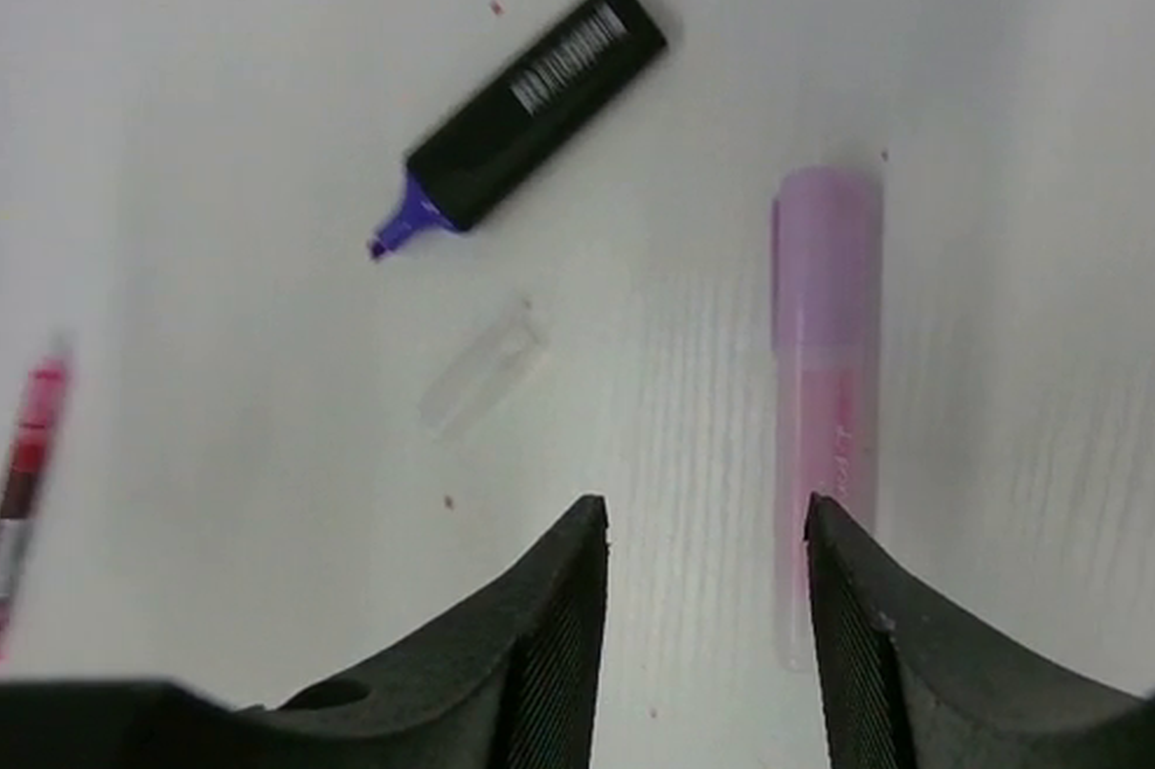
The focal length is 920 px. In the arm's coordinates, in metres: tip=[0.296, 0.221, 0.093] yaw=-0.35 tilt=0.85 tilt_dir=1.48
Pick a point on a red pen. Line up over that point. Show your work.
Red pen: pixel (5, 576)
Going straight down, the gripper lands at: (801, 457)
Offset right in the picture ≈ -0.274 m
Offset up in the picture ≈ -0.050 m
Picture right, in the arm's axes = (cos(yaw), sin(yaw)) = (cos(-0.35), sin(-0.35)) = (0.939, -0.343)
Picture up, in the arm's axes = (-sin(yaw), cos(yaw)) = (0.343, 0.939)
Move = offset right · picture right + offset up · picture up = -0.274 · (0.939, -0.343) + (-0.050) · (0.343, 0.939) = (-0.274, 0.047) m
New position = tip + move = (0.296, 0.221) + (-0.274, 0.047) = (0.022, 0.268) m
Distance to move = √((-0.274)² + 0.047²) = 0.278 m
Already lined up (within 0.02 m)? 0.278 ≥ 0.02, so no
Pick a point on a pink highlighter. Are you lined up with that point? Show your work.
Pink highlighter: pixel (826, 211)
Going straight down, the gripper lands at: (801, 457)
Offset right in the picture ≈ 0.008 m
Offset up in the picture ≈ 0.058 m
Picture right, in the arm's axes = (cos(yaw), sin(yaw)) = (cos(-0.35), sin(-0.35)) = (0.939, -0.343)
Picture up, in the arm's axes = (-sin(yaw), cos(yaw)) = (0.343, 0.939)
Move = offset right · picture right + offset up · picture up = 0.008 · (0.939, -0.343) + 0.058 · (0.343, 0.939) = (0.027, 0.052) m
New position = tip + move = (0.296, 0.221) + (0.027, 0.052) = (0.323, 0.273) m
Distance to move = √(0.027² + 0.052²) = 0.059 m
Lined up (within 0.02 m)? 0.059 ≥ 0.02, so no
